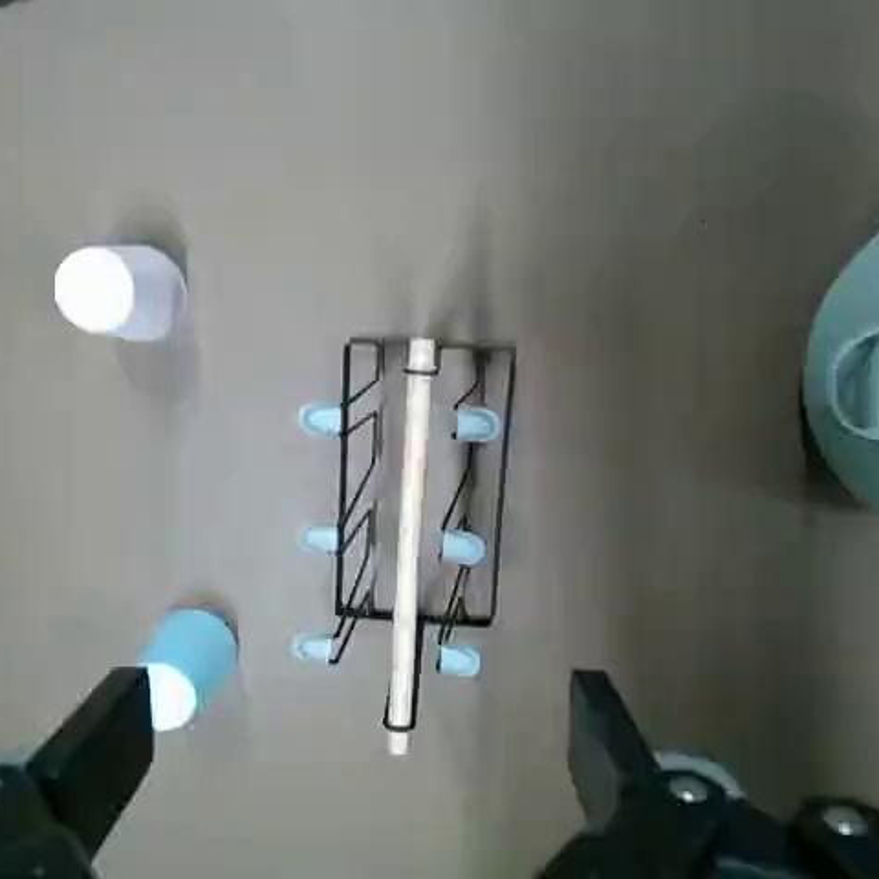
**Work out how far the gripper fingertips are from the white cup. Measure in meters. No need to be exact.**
0.41 metres

